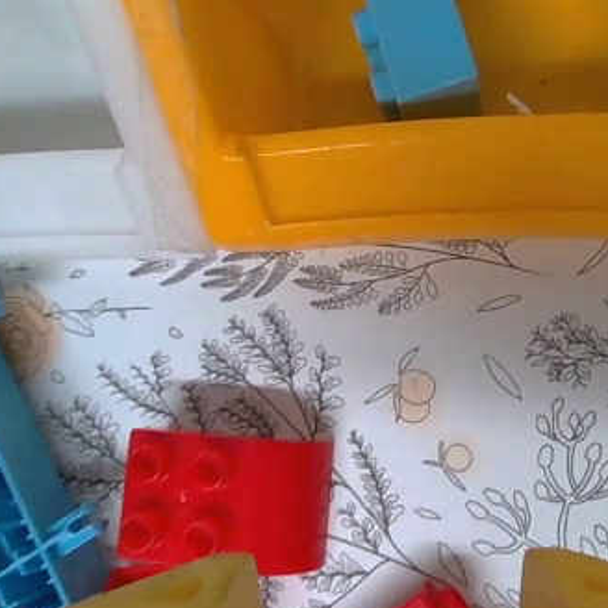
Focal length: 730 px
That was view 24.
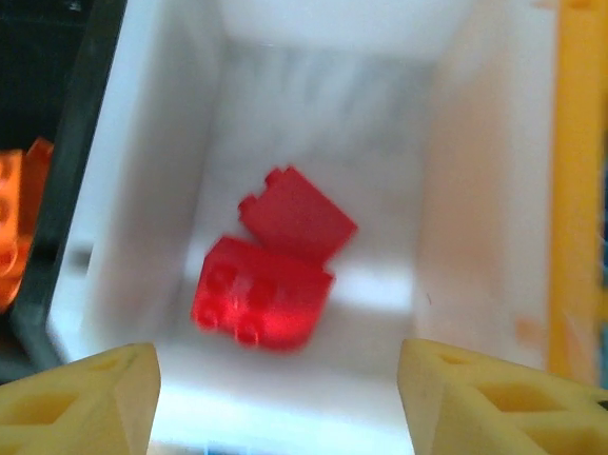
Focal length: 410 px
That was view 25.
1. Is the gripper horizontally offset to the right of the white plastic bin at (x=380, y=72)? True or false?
False
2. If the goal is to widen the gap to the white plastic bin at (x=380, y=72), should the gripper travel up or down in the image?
Down
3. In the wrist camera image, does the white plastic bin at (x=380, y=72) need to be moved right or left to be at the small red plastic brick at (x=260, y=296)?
Left
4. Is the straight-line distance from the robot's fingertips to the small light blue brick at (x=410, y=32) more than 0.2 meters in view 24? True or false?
False
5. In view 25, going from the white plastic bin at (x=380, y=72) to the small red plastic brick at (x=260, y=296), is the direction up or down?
Down
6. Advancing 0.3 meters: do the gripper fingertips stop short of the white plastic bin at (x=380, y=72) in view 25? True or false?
False
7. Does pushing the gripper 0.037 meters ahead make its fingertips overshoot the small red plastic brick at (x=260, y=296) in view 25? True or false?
False
